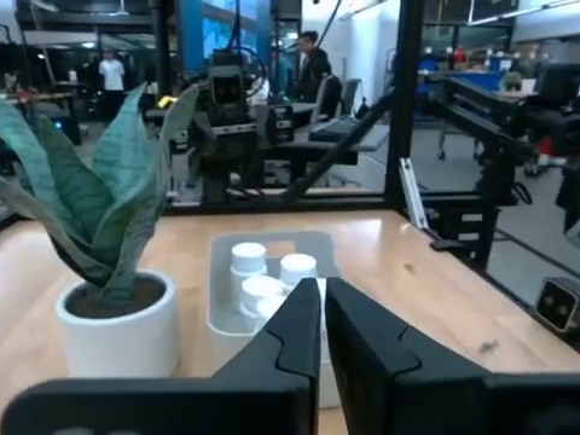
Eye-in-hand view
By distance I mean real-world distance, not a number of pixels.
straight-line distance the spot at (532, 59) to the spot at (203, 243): 547.0 centimeters
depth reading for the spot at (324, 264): 44.2 centimeters
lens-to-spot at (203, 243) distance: 62.3 centimeters
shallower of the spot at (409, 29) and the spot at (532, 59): the spot at (409, 29)
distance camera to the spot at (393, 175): 80.0 centimeters
